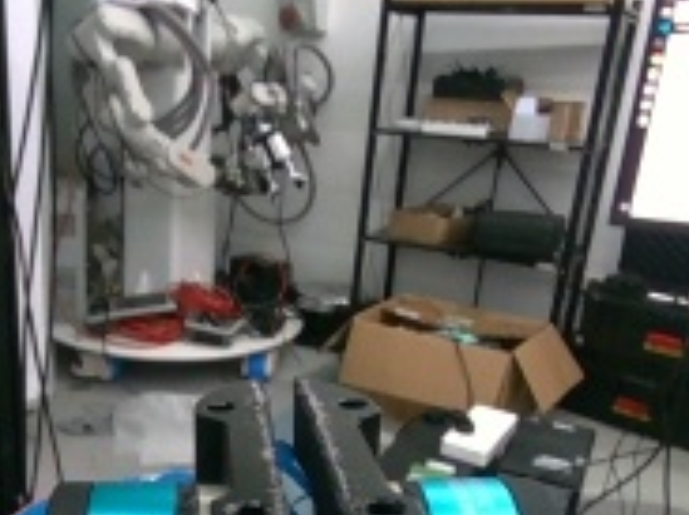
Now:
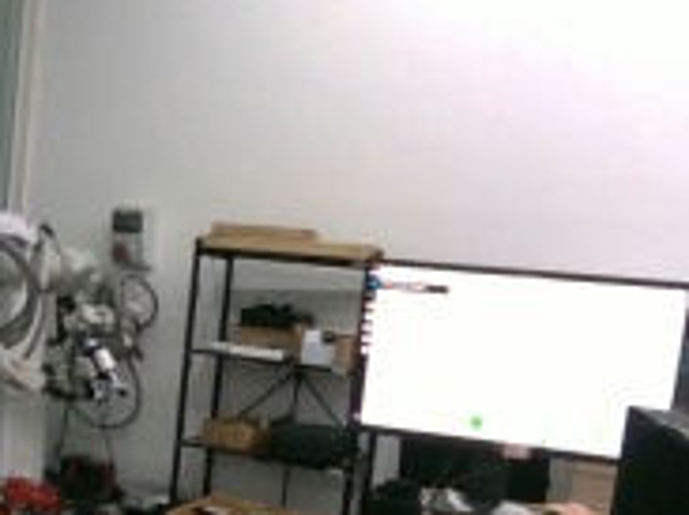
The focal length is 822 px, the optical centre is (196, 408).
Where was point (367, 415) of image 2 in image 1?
[638, 206]
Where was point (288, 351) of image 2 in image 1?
[492, 126]
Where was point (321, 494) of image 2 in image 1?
[525, 292]
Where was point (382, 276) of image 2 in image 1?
[678, 16]
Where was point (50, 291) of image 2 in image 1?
[214, 69]
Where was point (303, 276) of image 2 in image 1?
[510, 30]
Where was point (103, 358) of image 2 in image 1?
[277, 145]
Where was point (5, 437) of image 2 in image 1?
[174, 239]
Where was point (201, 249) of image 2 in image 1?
[389, 5]
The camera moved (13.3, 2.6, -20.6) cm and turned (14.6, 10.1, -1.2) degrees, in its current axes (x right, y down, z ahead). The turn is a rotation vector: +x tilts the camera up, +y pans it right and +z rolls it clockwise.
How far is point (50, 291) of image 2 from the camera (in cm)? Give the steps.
Match in image 1: (214, 69)
Lens distortion: small
With the camera's turn undone = (214, 69) rotated by (-14.6, -10.1, 1.2) degrees = (76, 292)
Parallax in x = 76 - 50 = 26 px
Pixels from centre = 76 - 196 = -120 px
Depth = (focal length * move right - pixels from centre * move ahead) / parallax = (822 * 13.3 - (-120) * (-20.6)) / 26 = (10932.6 - 2472) / 26 = 8460.6 / 26 = 325.4 cm
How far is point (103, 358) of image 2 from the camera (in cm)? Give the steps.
Match in image 1: (277, 145)
Lens distortion: small
With the camera's turn undone = (277, 145) rotated by (-14.6, -10.1, 1.2) degrees = (134, 364)
Parallax in x = 134 - 103 = 31 px
Pixels from centre = 134 - 196 = -62 px
Depth = (focal length * move right - pixels from centre * move ahead) / parallax = (822 * 13.3 - (-62) * (-20.6)) / 31 = (10932.6 - 1277.2) / 31 = 9655.4 / 31 = 311.5 cm
